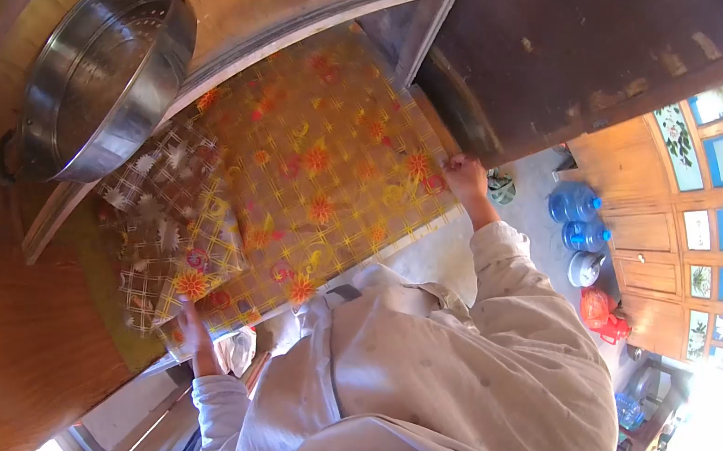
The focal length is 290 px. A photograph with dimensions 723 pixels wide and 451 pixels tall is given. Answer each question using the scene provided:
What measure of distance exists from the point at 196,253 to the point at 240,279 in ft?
0.349

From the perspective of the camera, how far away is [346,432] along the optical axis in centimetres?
15.6

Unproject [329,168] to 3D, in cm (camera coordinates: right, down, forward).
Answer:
(-6.3, -11.3, 55.7)

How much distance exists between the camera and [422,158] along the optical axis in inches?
22.17

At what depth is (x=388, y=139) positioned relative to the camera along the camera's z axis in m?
0.560

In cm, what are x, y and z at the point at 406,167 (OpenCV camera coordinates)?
(9.1, -11.8, 56.3)

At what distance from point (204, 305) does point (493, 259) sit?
572 mm

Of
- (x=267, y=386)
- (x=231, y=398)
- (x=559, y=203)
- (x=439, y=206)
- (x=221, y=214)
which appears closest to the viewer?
(x=267, y=386)

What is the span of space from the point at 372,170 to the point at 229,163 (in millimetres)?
297

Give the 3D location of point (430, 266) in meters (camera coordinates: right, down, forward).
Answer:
(0.381, 0.230, 1.534)

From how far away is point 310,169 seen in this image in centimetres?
55.0

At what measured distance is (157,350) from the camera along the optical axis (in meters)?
0.454

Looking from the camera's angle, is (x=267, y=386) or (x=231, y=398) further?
(x=231, y=398)

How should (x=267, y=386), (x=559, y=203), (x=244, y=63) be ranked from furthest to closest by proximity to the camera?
(x=559, y=203) > (x=267, y=386) > (x=244, y=63)

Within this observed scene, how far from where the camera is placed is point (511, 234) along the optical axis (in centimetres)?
40.5

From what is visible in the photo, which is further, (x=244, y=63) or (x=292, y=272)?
(x=292, y=272)

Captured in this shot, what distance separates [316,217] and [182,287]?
0.297 meters

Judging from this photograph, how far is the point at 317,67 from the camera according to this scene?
54.9 centimetres

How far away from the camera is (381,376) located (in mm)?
201

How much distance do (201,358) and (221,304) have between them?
144 mm

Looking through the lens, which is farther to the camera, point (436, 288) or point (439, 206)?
point (439, 206)

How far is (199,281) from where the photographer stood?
47.0 cm

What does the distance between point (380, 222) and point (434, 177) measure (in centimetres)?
14.6
